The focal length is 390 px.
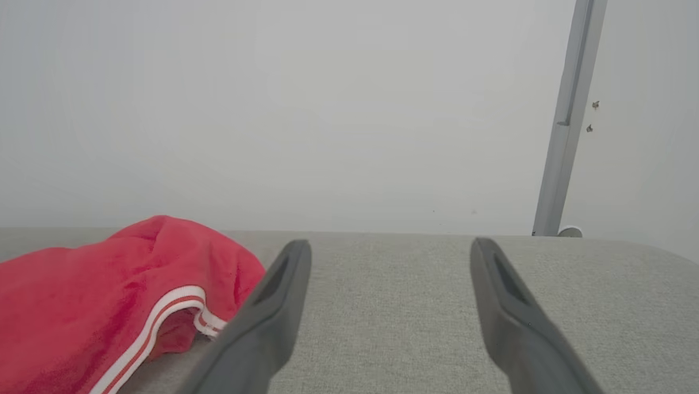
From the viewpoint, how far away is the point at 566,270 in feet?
1.288

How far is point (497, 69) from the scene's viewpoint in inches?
21.28

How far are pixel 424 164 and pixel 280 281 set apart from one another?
1.763 ft

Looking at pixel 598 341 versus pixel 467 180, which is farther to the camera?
pixel 467 180

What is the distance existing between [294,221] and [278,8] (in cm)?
32.2

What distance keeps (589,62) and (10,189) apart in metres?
0.935

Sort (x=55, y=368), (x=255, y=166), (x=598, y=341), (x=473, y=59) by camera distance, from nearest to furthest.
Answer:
(x=55, y=368)
(x=598, y=341)
(x=473, y=59)
(x=255, y=166)

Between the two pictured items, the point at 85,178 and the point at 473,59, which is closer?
the point at 473,59

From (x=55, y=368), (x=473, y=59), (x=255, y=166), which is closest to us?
(x=55, y=368)

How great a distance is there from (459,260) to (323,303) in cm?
15.2

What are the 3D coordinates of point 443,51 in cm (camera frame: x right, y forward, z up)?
(13.3, 53.6, 20.5)

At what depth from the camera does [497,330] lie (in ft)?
0.268

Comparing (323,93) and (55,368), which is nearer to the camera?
(55,368)

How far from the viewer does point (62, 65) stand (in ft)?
1.898

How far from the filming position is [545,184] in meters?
0.626

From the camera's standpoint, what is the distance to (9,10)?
0.551m

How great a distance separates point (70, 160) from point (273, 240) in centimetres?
40.4

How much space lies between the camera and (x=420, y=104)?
570 mm

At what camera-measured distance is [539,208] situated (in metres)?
0.639

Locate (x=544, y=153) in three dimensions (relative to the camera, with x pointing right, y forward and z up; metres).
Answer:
(0.304, 0.589, 0.067)

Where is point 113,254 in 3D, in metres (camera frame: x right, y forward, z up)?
(-0.178, 0.311, -0.043)

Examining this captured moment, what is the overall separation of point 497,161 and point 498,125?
58mm

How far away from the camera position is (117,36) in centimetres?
55.8
